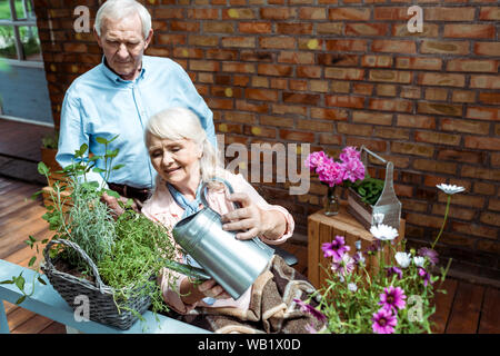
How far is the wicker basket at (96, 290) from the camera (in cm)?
99.8
